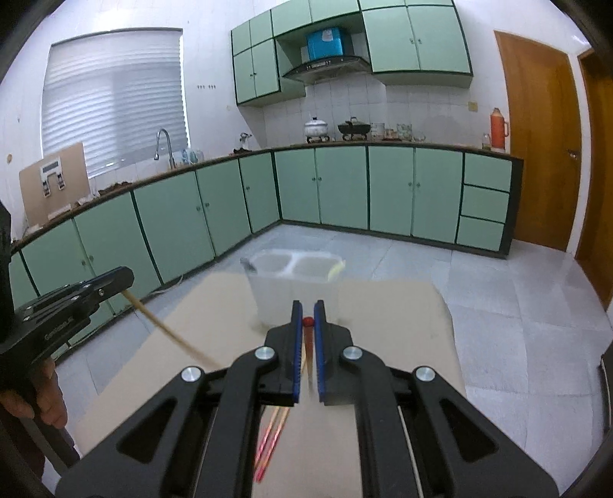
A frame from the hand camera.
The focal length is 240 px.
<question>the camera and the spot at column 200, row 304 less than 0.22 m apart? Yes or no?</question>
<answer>No.</answer>
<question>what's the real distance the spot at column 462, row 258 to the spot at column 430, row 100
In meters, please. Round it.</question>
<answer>It comes to 1.4 m.</answer>
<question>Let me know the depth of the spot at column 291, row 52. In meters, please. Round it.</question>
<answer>The depth is 1.8 m.</answer>
